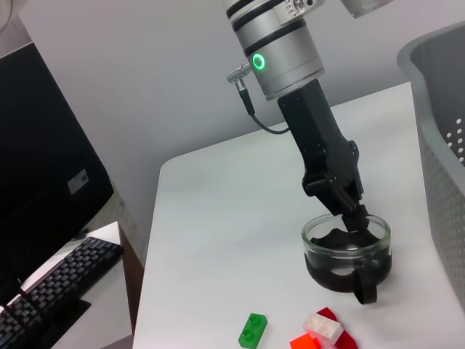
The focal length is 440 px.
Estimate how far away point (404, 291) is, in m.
0.402
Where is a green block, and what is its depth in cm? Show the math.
Pixel: (252, 331)
Edges: (244, 327), (262, 335)
Apparent size = √((262 - 244)² + (335 - 327)²) = 20 px
Physical size ≈ 1.8 cm
Distance from the camera = focal length × physical size / apparent size = 440 × 1.8 / 20 = 39.6 cm
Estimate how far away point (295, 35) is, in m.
0.337
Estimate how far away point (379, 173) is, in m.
0.554
